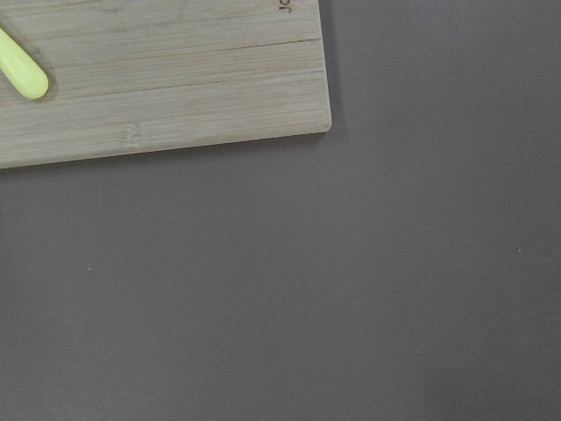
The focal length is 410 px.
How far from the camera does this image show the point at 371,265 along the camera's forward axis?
1.019ft

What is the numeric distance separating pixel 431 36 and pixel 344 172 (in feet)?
0.401

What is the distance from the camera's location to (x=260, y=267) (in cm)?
30.9

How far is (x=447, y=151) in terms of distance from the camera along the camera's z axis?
1.017 feet

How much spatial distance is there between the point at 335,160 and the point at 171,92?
0.129m

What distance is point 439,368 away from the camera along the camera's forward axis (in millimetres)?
314

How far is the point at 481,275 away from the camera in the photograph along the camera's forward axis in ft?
1.027

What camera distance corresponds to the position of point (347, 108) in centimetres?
30.8

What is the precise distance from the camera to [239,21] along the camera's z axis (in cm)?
28.9

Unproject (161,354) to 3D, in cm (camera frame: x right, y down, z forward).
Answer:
(-9.0, 10.7, 30.9)

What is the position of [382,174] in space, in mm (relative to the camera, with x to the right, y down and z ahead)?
(77, -29, 309)

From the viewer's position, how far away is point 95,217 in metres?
0.306

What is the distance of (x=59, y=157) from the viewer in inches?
11.43

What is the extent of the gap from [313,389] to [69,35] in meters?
0.315

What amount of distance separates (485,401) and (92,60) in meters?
0.388

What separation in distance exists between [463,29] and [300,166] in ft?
0.529

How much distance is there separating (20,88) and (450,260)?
335 millimetres

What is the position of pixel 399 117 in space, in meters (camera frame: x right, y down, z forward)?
(0.089, -0.072, 0.308)
